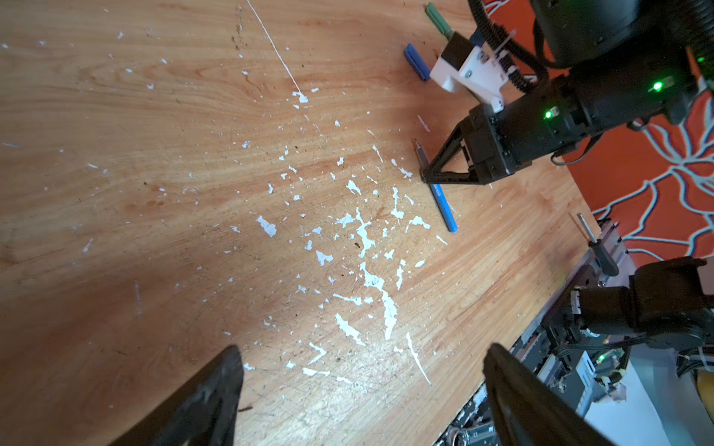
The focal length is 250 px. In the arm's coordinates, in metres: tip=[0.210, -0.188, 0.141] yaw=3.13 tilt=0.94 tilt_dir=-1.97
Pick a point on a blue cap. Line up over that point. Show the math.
Blue cap: at (417, 62)
Going straight down, the gripper lands at: (286, 339)
Error right in the picture ≈ 0.151 m
Error up in the picture ≈ 0.351 m
Picture right, in the arm's axes = (cos(yaw), sin(yaw)) = (cos(3.13), sin(3.13)) = (-1.000, 0.012)
Picture up, in the arm's axes = (-sin(yaw), cos(yaw)) = (-0.012, -1.000)
Move = error right × picture right + error up × picture up = 0.151 × (-1.000, 0.012) + 0.351 × (-0.012, -1.000) = (-0.155, -0.349) m
Target = tip + move = (0.210, -0.188) + (-0.155, -0.349) = (0.055, -0.537) m
Distance to move = √((-0.155)² + (-0.349)²) = 0.382 m
Lined up before the move (within 0.02 m)? 0.382 ≥ 0.02, so no
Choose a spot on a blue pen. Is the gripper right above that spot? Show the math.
Blue pen: at (444, 207)
Going straight down, the gripper lands at: (286, 339)
Error right in the picture ≈ 0.180 m
Error up in the picture ≈ 0.138 m
Picture right, in the arm's axes = (cos(yaw), sin(yaw)) = (cos(3.13), sin(3.13)) = (-1.000, 0.012)
Picture up, in the arm's axes = (-sin(yaw), cos(yaw)) = (-0.012, -1.000)
Move = error right × picture right + error up × picture up = 0.180 × (-1.000, 0.012) + 0.138 × (-0.012, -1.000) = (-0.182, -0.136) m
Target = tip + move = (0.210, -0.188) + (-0.182, -0.136) = (0.028, -0.324) m
Distance to move = √((-0.182)² + (-0.136)²) = 0.227 m
Lined up (within 0.02 m)? 0.227 ≥ 0.02, so no
